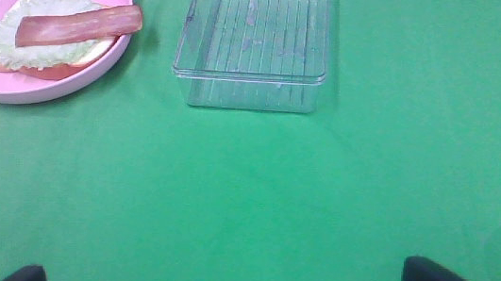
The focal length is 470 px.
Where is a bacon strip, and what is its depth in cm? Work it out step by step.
Pixel: (38, 30)
Endpoints: (16, 33), (141, 19)
Size in pixels = √((141 − 16)² + (33 − 19)²) = 126 px
Real size ≈ 11.6 cm
Depth = focal length × real size ÷ size in pixels = 470 × 11.6 ÷ 126 = 43.3 cm
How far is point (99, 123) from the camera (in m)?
0.424
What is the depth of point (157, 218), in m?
0.366
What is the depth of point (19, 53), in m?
0.437
